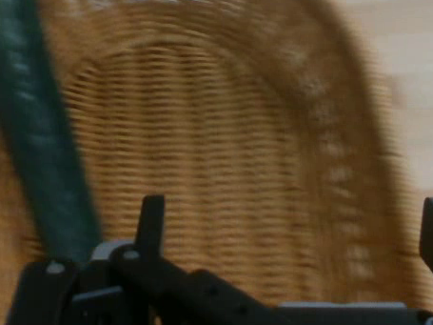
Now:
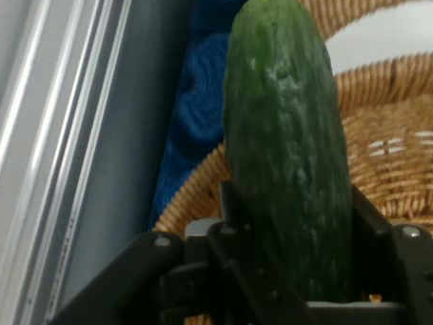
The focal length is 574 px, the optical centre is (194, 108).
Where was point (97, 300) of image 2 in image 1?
on the gripper
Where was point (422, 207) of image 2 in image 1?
[155, 40]
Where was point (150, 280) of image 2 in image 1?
on the gripper
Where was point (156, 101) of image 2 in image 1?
out of view
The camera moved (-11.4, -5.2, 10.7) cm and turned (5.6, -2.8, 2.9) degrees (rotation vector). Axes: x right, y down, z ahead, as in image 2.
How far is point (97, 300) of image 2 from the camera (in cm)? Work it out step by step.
In image 1: it moves with the camera, so can't triangulate
Depth ≈ 11.0 cm
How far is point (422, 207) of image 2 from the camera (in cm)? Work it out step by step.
In image 1: (155, 40)
Lens distortion: small
Without the rotation = (155, 40) rotated by (-5.6, 2.8, -2.9) degrees = (181, 98)
Disparity in x = 181 − 422 = -241 px
Pixels from centre = 181 − 194 = -13 px
Depth = (focal length × move right − pixels from centre × move ahead) / disparity = (574 × (-11.4) − (-13) × 10.7) / (-241) = (-6543.6 − (-139.1)) / (-241) = -6404.5 / (-241) = 26.6 cm
